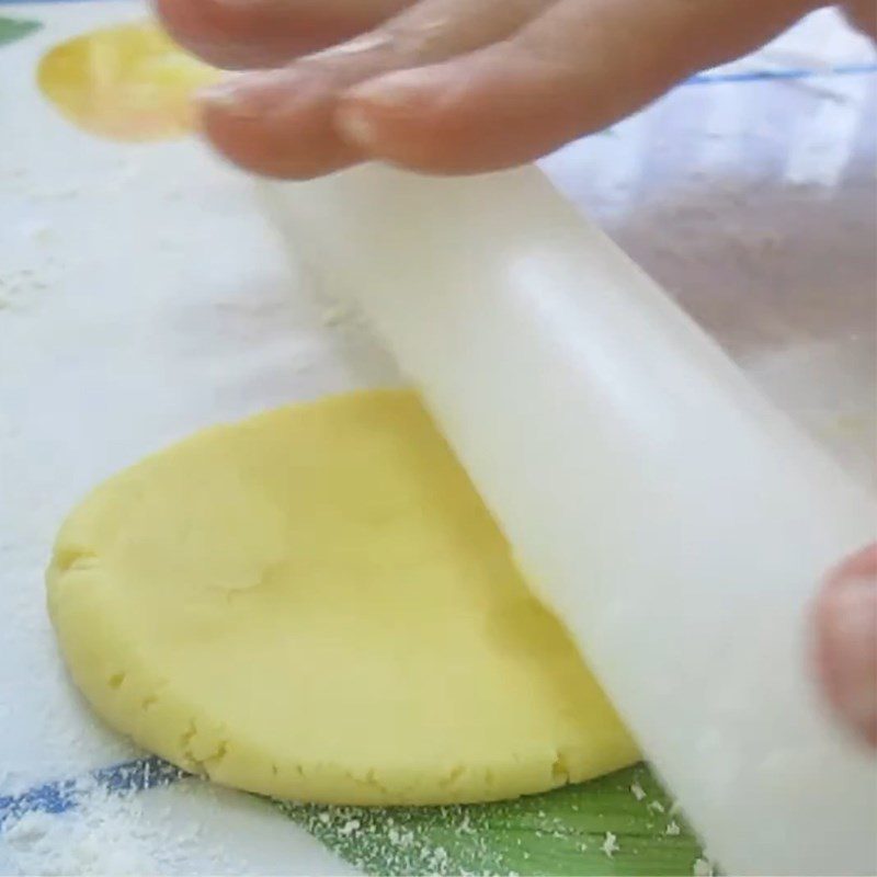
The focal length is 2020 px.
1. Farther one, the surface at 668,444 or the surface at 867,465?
The surface at 867,465.
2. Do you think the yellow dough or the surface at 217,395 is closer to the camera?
The yellow dough, I think.
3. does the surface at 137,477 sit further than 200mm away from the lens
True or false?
True.
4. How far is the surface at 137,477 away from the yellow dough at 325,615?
Just about 48mm.
